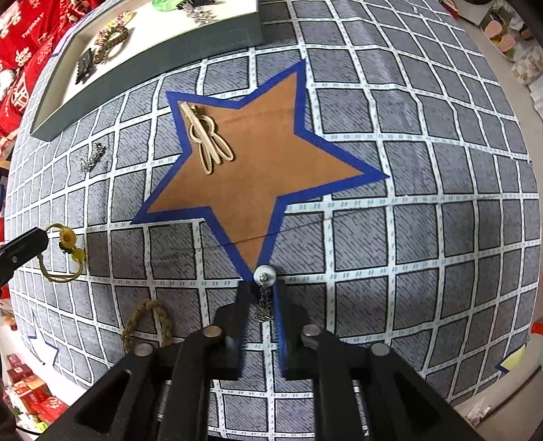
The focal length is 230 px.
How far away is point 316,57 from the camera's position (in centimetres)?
13.5

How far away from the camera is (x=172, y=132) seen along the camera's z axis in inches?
5.62

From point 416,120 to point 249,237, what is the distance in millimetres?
142

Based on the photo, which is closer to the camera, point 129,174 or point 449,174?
point 449,174

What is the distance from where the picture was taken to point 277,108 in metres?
0.14

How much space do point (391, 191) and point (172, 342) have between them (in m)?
0.18

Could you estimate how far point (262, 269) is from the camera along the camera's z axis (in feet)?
0.41

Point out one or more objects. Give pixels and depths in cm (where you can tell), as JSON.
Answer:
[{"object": "brown star", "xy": [265, 165], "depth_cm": 13.3}, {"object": "brown braided cord", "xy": [148, 326]}, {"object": "pearl earring", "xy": [264, 275], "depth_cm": 12.5}, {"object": "sunflower charm", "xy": [68, 238], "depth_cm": 12.9}]

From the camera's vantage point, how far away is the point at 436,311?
0.11 m

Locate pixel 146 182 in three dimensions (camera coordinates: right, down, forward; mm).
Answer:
(-89, -28, 142)

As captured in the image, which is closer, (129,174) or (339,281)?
(339,281)

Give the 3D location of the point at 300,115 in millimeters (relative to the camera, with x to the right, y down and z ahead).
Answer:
(19, -67, 133)

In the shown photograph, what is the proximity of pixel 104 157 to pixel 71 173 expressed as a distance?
56 mm

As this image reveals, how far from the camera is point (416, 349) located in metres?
0.11

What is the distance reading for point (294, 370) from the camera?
0.06m

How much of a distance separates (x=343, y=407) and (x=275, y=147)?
13.1 centimetres

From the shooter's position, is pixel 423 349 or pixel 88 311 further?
pixel 88 311

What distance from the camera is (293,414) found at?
0.12 metres
